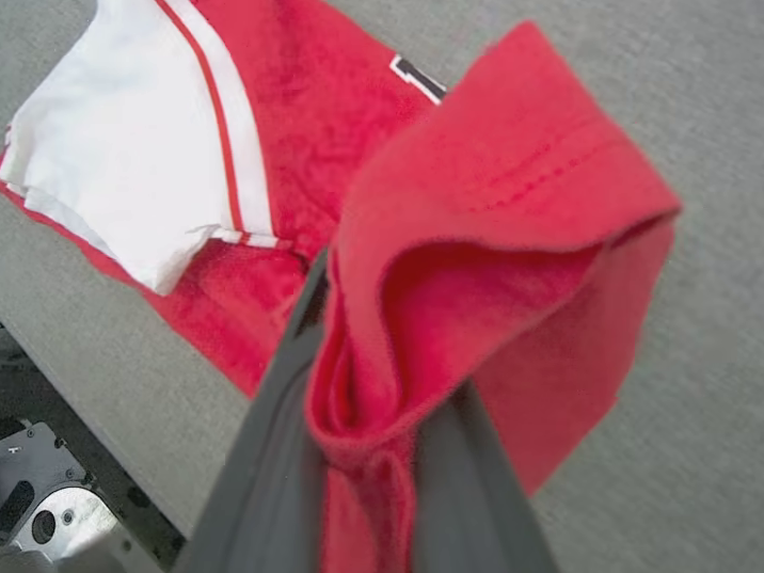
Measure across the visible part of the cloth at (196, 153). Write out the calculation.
True span: about 16.4 cm
Opposite edges: (100, 270), (322, 1)
Apparent span = sqrt((322 - 100)^2 + (270 - 1)^2) = 349 px
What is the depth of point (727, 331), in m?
0.18
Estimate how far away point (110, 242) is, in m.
0.23
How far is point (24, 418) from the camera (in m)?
0.50
